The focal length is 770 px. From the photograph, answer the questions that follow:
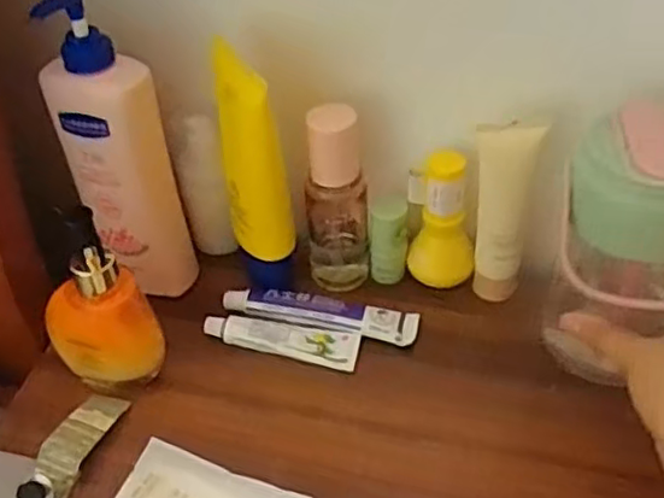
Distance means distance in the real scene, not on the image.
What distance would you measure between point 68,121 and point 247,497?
0.251m

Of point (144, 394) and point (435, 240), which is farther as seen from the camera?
point (435, 240)

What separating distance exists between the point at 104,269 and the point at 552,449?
286 millimetres

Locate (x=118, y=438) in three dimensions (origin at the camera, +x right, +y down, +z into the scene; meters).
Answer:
(-0.130, 0.115, 0.460)

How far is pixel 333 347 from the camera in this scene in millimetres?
511

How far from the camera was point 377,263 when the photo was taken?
55.5 centimetres

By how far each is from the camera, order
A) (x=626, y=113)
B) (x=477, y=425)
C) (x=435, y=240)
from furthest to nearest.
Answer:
1. (x=435, y=240)
2. (x=477, y=425)
3. (x=626, y=113)

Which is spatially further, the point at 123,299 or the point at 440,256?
the point at 440,256

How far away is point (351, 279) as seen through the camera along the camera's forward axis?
1.863ft

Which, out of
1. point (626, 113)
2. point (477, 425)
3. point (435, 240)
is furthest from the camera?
point (435, 240)

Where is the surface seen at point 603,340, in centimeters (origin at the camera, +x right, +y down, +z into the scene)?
(14.7, 5.0, 42.7)

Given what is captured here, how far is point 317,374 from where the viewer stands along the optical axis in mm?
501

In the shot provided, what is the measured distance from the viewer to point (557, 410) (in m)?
0.483

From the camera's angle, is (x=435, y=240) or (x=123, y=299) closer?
(x=123, y=299)

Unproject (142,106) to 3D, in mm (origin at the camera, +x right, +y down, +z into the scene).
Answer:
(-119, -89, 475)

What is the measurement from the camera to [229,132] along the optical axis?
18.74 inches

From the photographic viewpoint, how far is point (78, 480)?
44.0 cm

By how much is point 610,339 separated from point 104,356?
11.47 inches

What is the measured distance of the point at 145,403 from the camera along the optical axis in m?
0.481

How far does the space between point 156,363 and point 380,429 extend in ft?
0.481

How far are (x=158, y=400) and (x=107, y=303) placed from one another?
78 millimetres

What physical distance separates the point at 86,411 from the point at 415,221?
0.253m

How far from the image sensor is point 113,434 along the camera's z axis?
462mm
